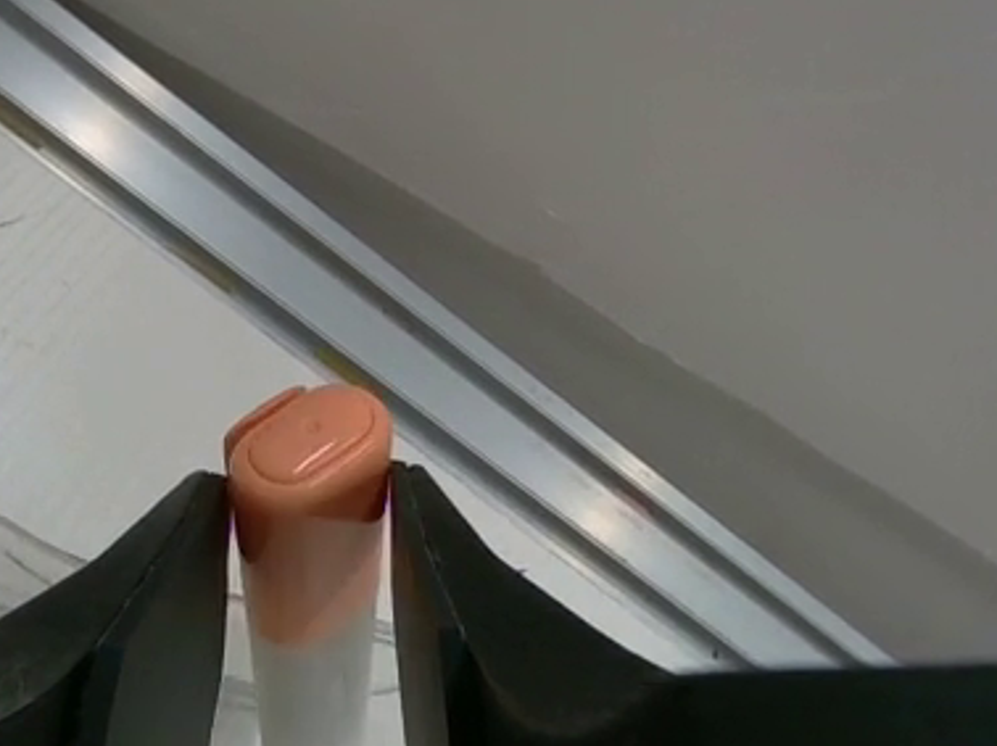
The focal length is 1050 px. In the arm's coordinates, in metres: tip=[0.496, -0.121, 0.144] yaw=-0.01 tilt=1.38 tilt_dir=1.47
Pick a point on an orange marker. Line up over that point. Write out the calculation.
Orange marker: at (307, 462)
Spot straight below the gripper: (309, 490)
Error right in the image ≈ -0.006 m
Error up in the image ≈ -0.002 m
Image right, in the arm's axes = (cos(yaw), sin(yaw)) = (cos(-0.01), sin(-0.01)) = (1.000, -0.010)
Image up, in the arm's axes = (-sin(yaw), cos(yaw)) = (0.010, 1.000)
Move = error right × image right + error up × image up = -0.006 × (1.000, -0.010) + (-0.002) × (0.010, 1.000) = (-0.006, -0.002) m
Goal = tip + move = (0.496, -0.121) + (-0.006, -0.002) = (0.490, -0.123) m
Length of the move = √((-0.006)² + (-0.002)²) = 0.006 m
Lined up already (within 0.02 m)? 0.006 < 0.02, so yes
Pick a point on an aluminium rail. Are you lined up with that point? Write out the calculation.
Aluminium rail: at (288, 217)
Spot straight below the gripper: (309, 490)
Error right in the image ≈ 0.048 m (as if seen from straight overhead; perspective puts the point's pixel left of the landing spot)
Error up in the image ≈ 0.145 m
Image right, in the arm's axes = (cos(yaw), sin(yaw)) = (cos(-0.01), sin(-0.01)) = (1.000, -0.010)
Image up, in the arm's axes = (-sin(yaw), cos(yaw)) = (0.010, 1.000)
Move = error right × image right + error up × image up = 0.048 × (1.000, -0.010) + 0.145 × (0.010, 1.000) = (0.049, 0.145) m
Goal = tip + move = (0.496, -0.121) + (0.049, 0.145) = (0.545, 0.024) m
Length of the move = √(0.049² + 0.145²) = 0.153 m
Lined up (within 0.02 m)? 0.153 ≥ 0.02, so no
